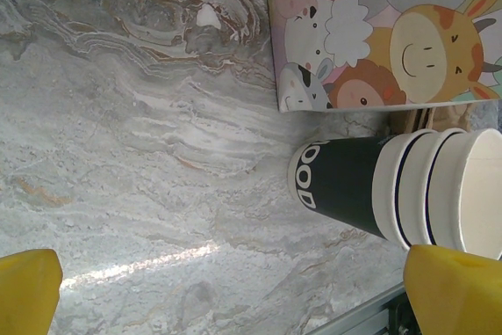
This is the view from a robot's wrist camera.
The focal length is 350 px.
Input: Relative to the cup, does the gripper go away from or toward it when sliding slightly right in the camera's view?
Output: toward
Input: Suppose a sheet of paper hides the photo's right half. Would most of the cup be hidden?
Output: yes
